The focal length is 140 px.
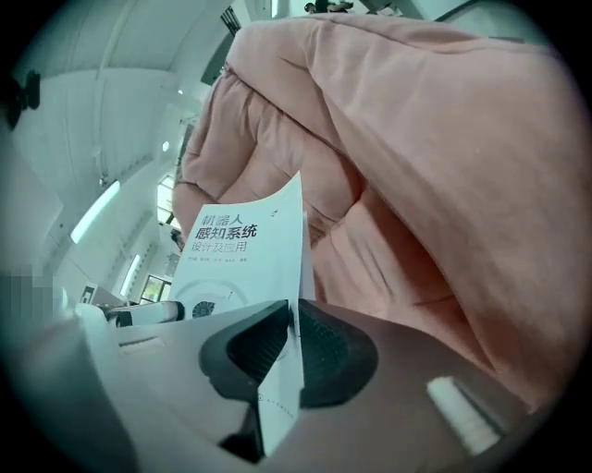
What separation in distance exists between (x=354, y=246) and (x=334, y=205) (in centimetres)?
9.5

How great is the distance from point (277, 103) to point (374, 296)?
403 millimetres

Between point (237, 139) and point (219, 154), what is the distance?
64 millimetres

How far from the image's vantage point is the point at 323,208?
300 millimetres

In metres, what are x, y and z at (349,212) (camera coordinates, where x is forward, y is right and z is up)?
(0.265, 0.111, 0.038)

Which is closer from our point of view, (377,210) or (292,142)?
(377,210)

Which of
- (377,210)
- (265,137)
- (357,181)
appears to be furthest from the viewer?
(265,137)

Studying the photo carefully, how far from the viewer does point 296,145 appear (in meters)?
0.258

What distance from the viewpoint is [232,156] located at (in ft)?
1.058

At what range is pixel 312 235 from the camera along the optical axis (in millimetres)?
346

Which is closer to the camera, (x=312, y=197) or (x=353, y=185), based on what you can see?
(x=353, y=185)

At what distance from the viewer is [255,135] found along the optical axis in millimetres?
292

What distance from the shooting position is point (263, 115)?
25.7 cm

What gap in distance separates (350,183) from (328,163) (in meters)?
0.054

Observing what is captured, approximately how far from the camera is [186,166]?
33.9cm

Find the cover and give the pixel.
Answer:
(243, 254)

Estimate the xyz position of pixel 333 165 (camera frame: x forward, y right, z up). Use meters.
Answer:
(0.241, 0.075, 0.123)

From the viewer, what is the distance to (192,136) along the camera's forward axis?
0.295 metres
